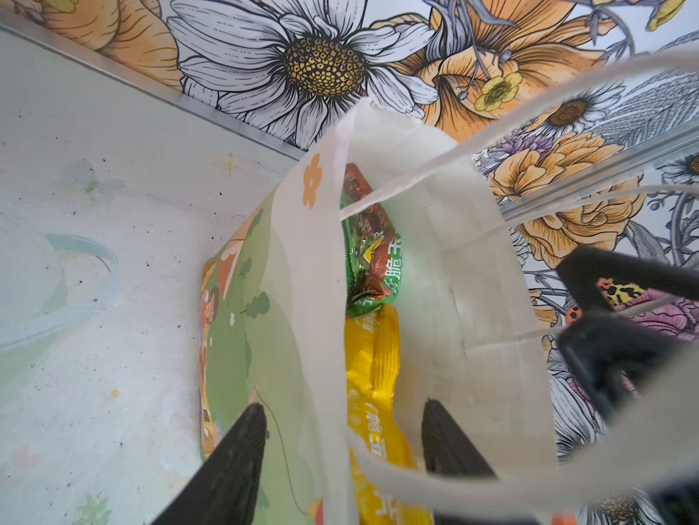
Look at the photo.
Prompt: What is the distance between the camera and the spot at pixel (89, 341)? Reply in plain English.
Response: The estimated depth of the spot at pixel (89, 341) from the camera is 25.4 cm.

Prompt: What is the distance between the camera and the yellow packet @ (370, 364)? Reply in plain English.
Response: The estimated depth of the yellow packet @ (370, 364) from the camera is 16.8 cm.

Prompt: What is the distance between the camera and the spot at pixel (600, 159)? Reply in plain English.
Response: The estimated depth of the spot at pixel (600, 159) from the camera is 58.7 cm.

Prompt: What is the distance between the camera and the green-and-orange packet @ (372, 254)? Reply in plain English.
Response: The estimated depth of the green-and-orange packet @ (372, 254) from the camera is 23.9 cm.

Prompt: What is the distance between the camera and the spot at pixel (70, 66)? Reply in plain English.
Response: The estimated depth of the spot at pixel (70, 66) from the camera is 30.1 cm.

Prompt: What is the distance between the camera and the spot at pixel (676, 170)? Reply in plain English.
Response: The estimated depth of the spot at pixel (676, 170) from the camera is 52.9 cm.

